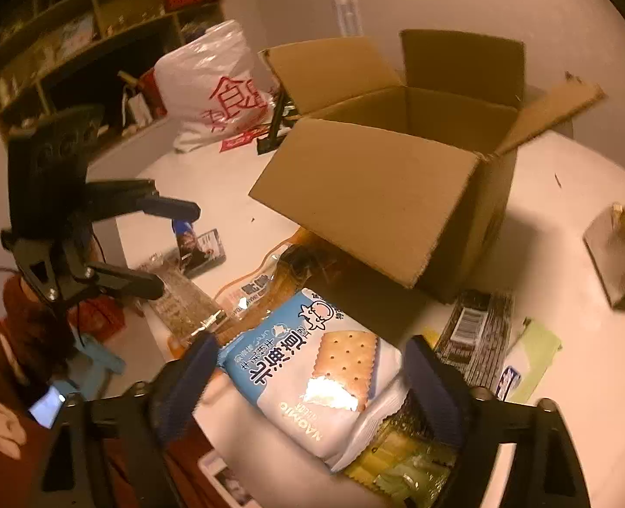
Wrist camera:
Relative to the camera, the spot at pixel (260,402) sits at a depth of 4.3 in.
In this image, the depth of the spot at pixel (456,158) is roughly 4.0 in.
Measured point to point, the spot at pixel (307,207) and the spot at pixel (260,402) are 4.0 in apart.
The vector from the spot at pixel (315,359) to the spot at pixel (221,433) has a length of 3.5 in.
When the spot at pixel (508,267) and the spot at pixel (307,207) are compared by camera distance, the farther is the spot at pixel (508,267).
